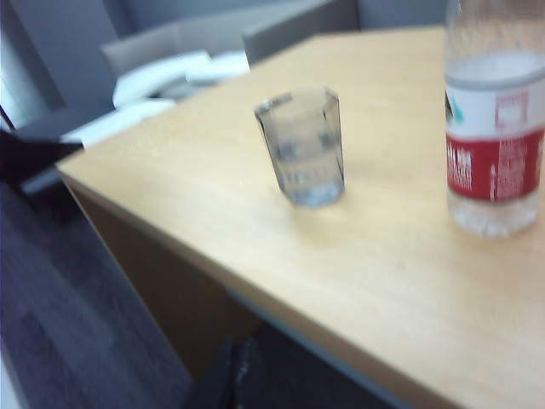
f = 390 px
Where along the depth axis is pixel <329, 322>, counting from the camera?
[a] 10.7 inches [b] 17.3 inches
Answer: a
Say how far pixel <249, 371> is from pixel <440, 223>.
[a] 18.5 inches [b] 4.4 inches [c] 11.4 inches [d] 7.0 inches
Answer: c
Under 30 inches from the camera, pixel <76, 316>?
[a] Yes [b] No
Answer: b
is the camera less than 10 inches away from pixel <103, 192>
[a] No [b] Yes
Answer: a
